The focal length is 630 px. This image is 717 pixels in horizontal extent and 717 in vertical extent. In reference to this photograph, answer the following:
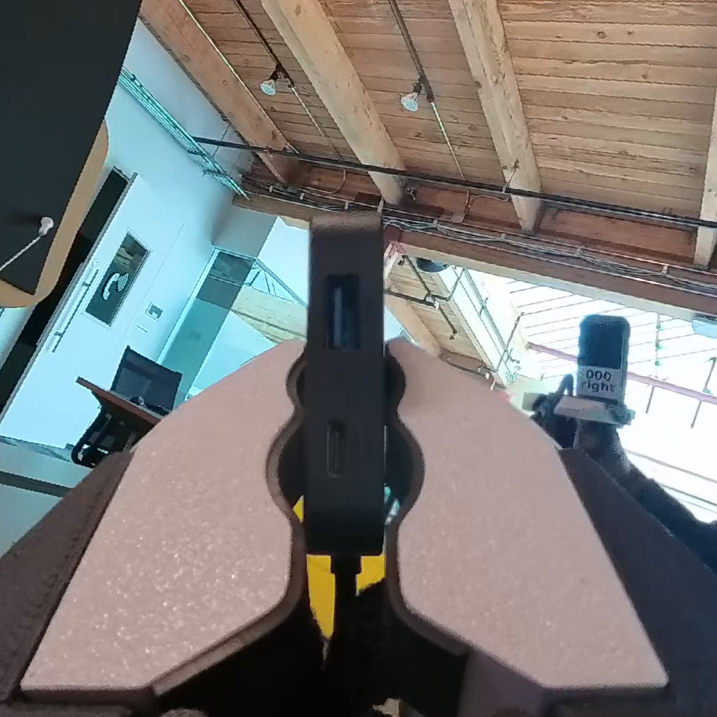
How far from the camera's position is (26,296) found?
582mm

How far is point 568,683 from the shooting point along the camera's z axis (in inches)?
2.43

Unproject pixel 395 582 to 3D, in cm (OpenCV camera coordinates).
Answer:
(0.4, 2.7, 7.2)

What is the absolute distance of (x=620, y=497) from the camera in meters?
0.085

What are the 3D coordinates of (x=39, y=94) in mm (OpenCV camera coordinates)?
(-296, -240, 591)

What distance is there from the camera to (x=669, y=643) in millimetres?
66

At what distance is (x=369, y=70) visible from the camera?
448.3 centimetres

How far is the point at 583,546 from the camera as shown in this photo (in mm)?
78

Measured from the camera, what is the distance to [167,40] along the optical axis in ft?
15.918

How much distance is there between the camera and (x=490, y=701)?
0.210ft

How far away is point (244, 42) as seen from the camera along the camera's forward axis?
4843 millimetres
